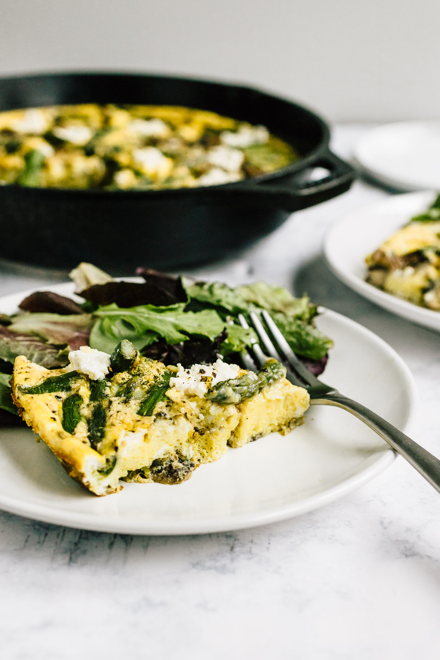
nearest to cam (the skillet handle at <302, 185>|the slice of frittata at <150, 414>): the slice of frittata
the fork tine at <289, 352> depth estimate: 45.0 cm
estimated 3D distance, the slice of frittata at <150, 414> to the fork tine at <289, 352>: 10.0 cm
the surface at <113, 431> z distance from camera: 36.6 cm
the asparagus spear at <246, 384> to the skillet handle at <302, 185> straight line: 18.3 cm
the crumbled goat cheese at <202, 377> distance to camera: 39.2 cm
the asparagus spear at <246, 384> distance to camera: 39.3 cm
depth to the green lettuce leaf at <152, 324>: 43.7 cm
